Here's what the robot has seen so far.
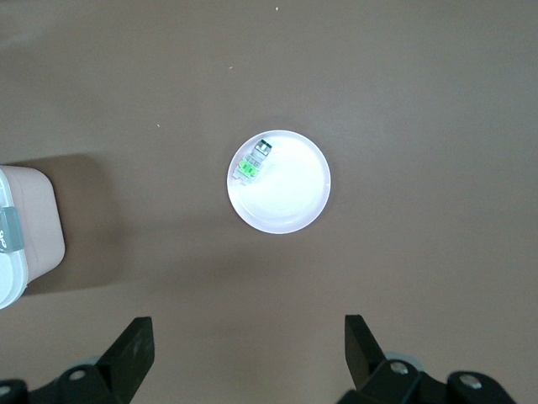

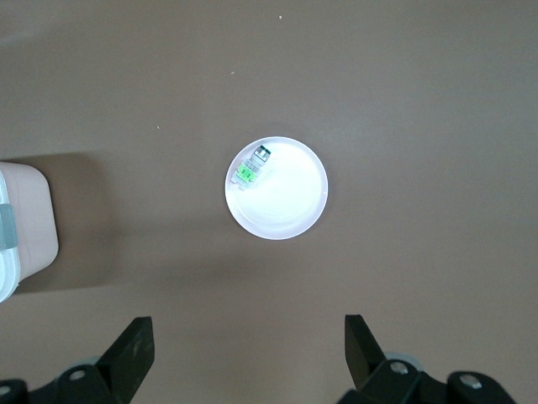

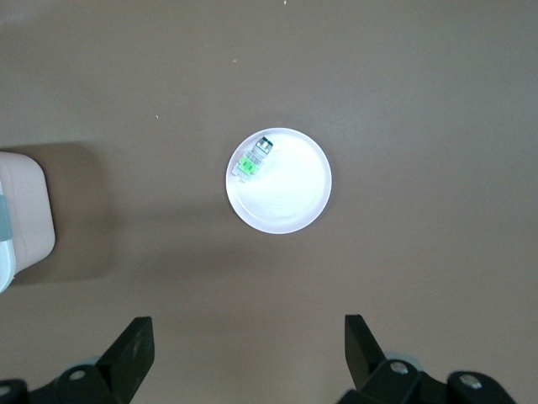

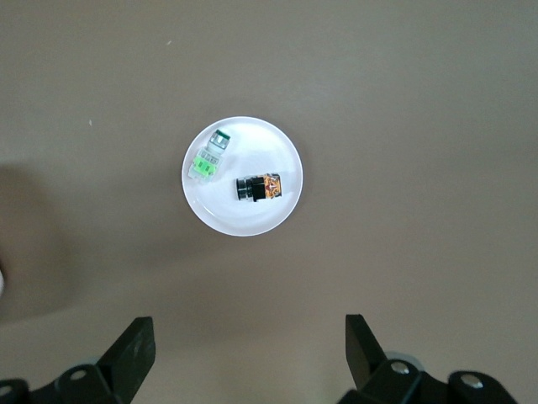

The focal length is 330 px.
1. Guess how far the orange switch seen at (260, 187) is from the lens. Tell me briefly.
Depth: 490 millimeters.
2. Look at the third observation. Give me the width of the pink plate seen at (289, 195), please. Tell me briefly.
Close to 186 millimeters.
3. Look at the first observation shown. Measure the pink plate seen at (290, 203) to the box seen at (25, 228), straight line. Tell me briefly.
I get 430 millimeters.
